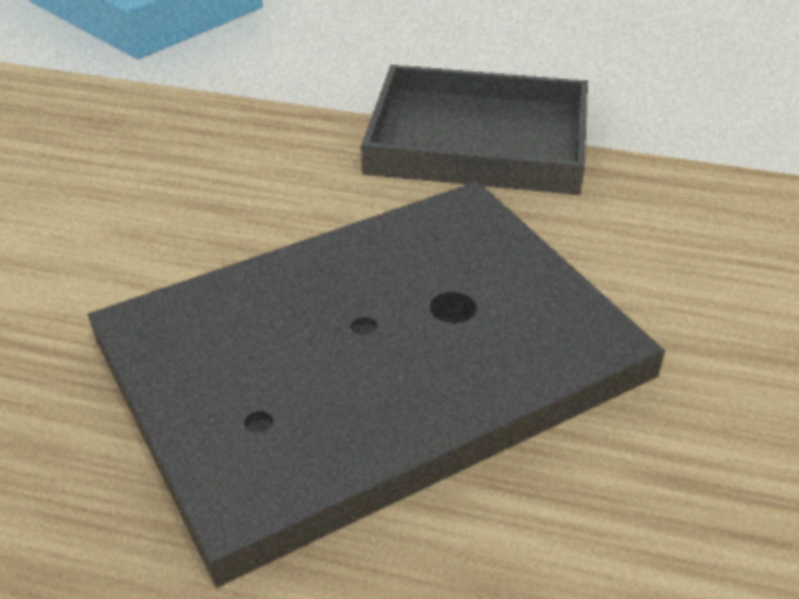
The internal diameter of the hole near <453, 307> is 1.7 cm.
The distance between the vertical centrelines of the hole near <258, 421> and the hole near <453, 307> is 8.4 cm.
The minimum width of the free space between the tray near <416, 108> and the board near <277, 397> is 1.5 cm.
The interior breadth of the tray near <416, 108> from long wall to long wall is 7.0 cm.
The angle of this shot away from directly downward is 48 degrees.
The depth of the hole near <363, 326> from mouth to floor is 0.3 cm.
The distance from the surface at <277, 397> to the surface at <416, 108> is 20.7 cm.
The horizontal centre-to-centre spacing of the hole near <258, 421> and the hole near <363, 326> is 5.5 cm.
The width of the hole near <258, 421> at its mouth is 0.9 cm.
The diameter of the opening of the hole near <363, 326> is 1.0 cm.
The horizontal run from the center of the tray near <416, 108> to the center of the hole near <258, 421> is 20.6 cm.
